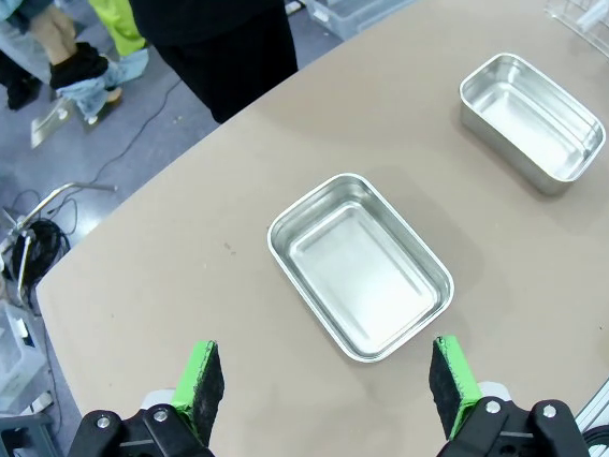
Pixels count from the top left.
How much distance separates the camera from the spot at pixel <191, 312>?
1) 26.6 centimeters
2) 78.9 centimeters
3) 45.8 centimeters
3
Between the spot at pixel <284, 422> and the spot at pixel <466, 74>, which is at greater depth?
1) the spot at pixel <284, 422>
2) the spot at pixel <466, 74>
2
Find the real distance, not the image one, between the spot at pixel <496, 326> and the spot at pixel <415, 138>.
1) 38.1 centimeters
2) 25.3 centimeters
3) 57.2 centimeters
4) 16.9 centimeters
2
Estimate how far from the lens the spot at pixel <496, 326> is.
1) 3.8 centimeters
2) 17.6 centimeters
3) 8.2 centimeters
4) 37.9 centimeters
4
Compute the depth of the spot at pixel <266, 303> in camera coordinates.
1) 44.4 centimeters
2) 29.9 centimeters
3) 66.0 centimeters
1
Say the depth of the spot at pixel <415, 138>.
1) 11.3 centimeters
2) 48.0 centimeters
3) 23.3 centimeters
2
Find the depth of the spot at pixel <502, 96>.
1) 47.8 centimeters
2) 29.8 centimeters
1
